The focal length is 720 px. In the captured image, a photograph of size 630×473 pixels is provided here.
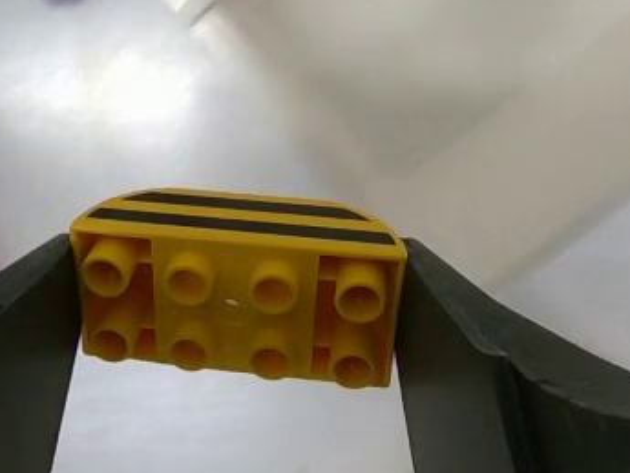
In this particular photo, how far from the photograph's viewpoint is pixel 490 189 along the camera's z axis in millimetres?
262

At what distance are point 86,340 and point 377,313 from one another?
2.19 inches

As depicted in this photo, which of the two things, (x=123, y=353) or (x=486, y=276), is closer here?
(x=123, y=353)

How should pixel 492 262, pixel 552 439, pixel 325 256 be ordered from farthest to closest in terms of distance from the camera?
pixel 492 262
pixel 325 256
pixel 552 439

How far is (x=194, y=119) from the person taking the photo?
9.91 inches

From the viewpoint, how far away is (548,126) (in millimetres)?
257

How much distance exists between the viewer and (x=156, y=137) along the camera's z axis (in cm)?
25.3

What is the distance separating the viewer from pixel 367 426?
282 millimetres

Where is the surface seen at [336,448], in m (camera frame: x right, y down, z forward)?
(0.008, 0.080, 0.284)

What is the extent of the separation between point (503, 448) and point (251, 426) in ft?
0.688

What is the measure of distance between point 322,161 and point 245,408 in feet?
0.323

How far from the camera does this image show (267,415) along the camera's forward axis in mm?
279

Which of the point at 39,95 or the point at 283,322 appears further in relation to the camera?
the point at 39,95

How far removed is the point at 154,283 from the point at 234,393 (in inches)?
6.02

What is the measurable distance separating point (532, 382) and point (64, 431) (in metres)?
0.241

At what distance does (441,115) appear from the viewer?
25.4 centimetres

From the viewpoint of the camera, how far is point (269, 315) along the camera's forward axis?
136mm

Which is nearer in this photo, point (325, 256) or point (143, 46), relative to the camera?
point (325, 256)

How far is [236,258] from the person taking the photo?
13.0 centimetres

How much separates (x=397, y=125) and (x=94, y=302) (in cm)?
14.7

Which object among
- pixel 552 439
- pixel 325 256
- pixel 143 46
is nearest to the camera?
pixel 552 439

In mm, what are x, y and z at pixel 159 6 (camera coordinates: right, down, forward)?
(-54, -80, 242)

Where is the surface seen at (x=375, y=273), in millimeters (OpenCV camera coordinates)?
(11, 6, 130)
